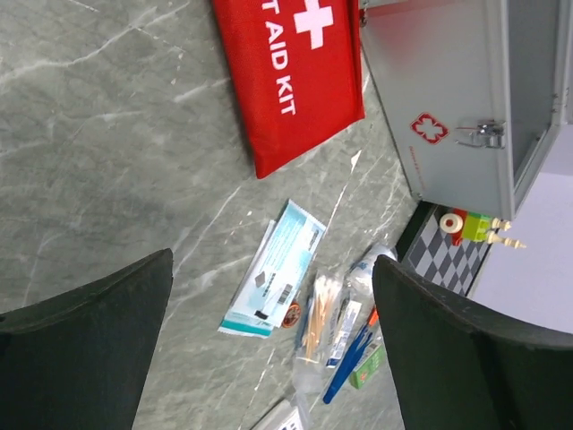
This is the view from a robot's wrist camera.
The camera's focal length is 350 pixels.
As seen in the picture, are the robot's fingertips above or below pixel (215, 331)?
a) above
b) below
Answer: a
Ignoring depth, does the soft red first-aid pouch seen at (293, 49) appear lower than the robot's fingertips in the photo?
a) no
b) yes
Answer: a
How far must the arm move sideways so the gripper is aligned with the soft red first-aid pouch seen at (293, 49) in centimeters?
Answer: Right 0.9cm
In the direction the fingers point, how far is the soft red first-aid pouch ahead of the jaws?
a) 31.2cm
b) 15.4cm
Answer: b
